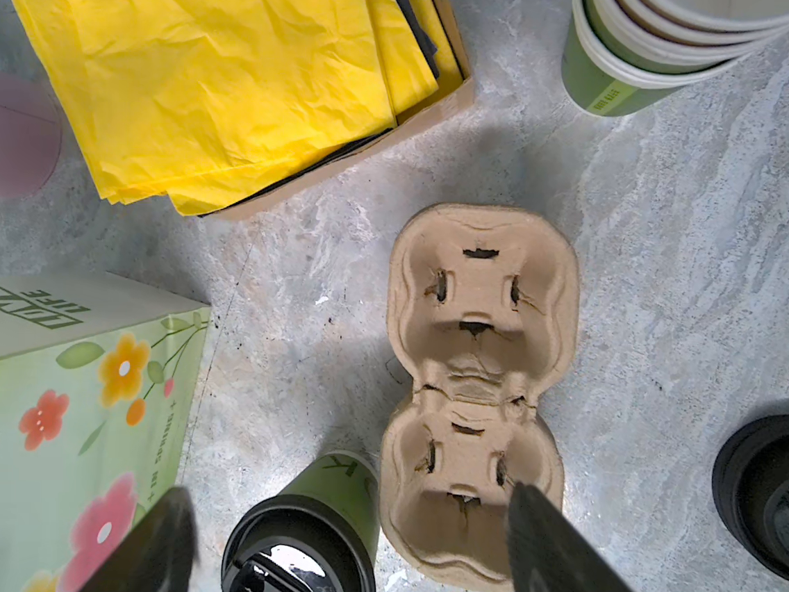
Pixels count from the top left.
**Question:** If I put my fingers on the left side of the table cup at 297,579, from the camera's view, are they between the table cup at 297,579 and the carrier at 471,399?
**Answer:** no

**Question:** In a frame centered on the carrier at 471,399 with image x pointing right, is the x coordinate of the table cup at 297,579 positive or negative?
**Answer:** negative

**Question:** Scanning this photo from bottom to top, which do you reach first, the table cup at 297,579 or the carrier at 471,399?
**Answer:** the table cup

